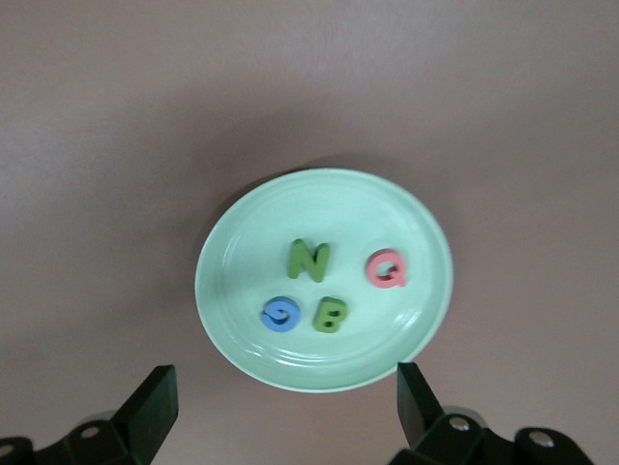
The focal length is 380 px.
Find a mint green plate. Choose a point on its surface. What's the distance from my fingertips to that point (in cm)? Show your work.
Where the fingertips would meet: at (287, 370), depth ≈ 16.4 cm
Mint green plate: at (355, 212), depth ≈ 28.9 cm
Forward = object depth − fingertip depth = 28.9 − 16.4 = 12.5 cm
Right of the fingertips ≈ 4.4 cm
Down from the fingertips ≈ -7.6 cm
Total distance = √(forward² + right² + down²) = √(12.5² + 4.4² + (-7.6)²) = 15.3 cm
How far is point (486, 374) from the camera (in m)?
0.36
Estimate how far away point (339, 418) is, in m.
0.38
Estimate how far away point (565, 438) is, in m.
0.10
